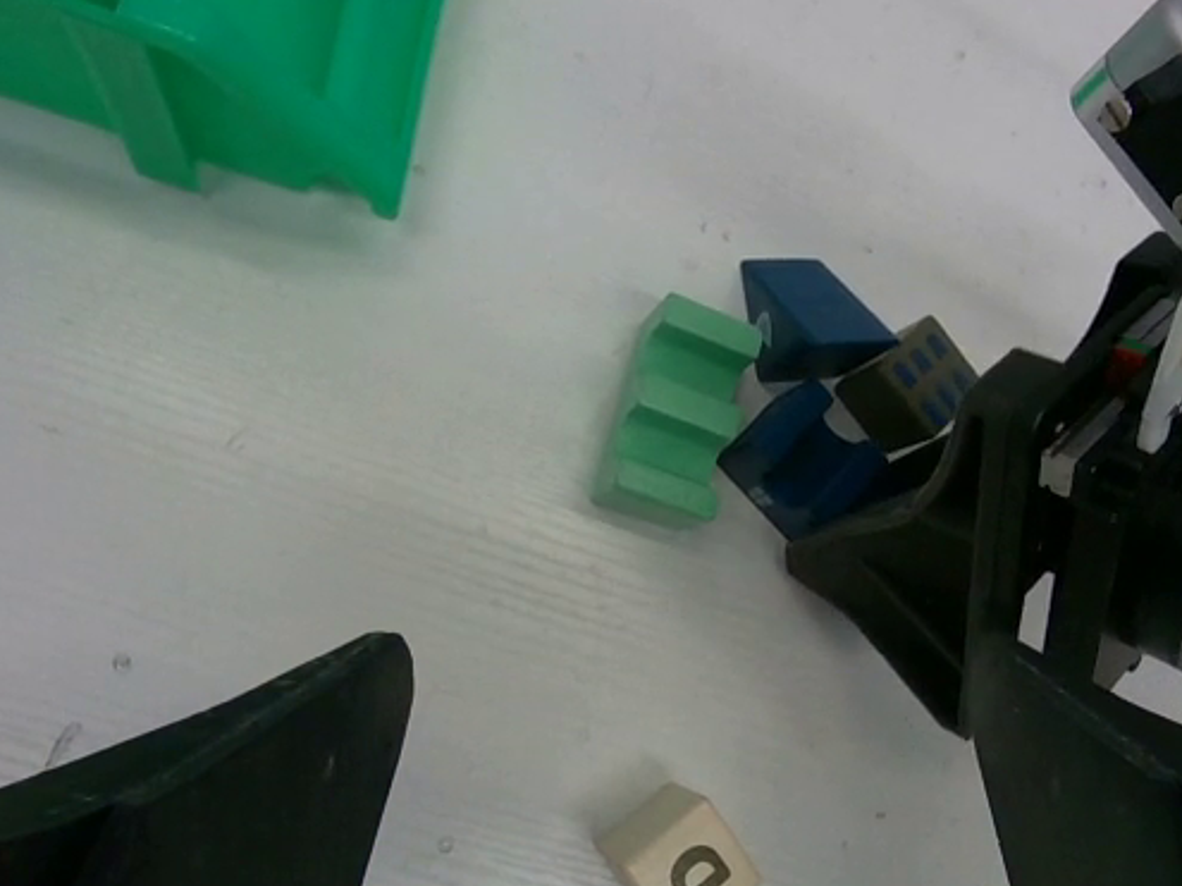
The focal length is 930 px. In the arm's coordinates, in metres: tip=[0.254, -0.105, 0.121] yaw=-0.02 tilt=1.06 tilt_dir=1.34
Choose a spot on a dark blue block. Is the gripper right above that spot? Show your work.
Dark blue block: pixel (820, 330)
Going straight down, the gripper lands at: (539, 706)
Error right in the picture ≈ 0.072 m
Error up in the picture ≈ 0.110 m
Picture right, in the arm's axes = (cos(yaw), sin(yaw)) = (cos(-0.02), sin(-0.02)) = (1.000, -0.020)
Picture up, in the arm's axes = (-sin(yaw), cos(yaw)) = (0.020, 1.000)
Move = error right × picture right + error up × picture up = 0.072 × (1.000, -0.020) + 0.110 × (0.020, 1.000) = (0.074, 0.109) m
Target = tip + move = (0.254, -0.105) + (0.074, 0.109) = (0.328, 0.004) m
Distance to move = √(0.074² + 0.109²) = 0.132 m
Lined up (within 0.02 m)? 0.132 ≥ 0.02, so no
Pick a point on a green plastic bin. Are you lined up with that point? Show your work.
Green plastic bin: pixel (278, 75)
Going straight down, the gripper lands at: (539, 706)
Error right in the picture ≈ -0.074 m
Error up in the picture ≈ 0.132 m
Picture right, in the arm's axes = (cos(yaw), sin(yaw)) = (cos(-0.02), sin(-0.02)) = (1.000, -0.020)
Picture up, in the arm's axes = (-sin(yaw), cos(yaw)) = (0.020, 1.000)
Move = error right × picture right + error up × picture up = -0.074 × (1.000, -0.020) + 0.132 × (0.020, 1.000) = (-0.071, 0.133) m
Target = tip + move = (0.254, -0.105) + (-0.071, 0.133) = (0.183, 0.028) m
Distance to move = √((-0.071)² + 0.133²) = 0.151 m
Lined up (within 0.02 m)? 0.151 ≥ 0.02, so no
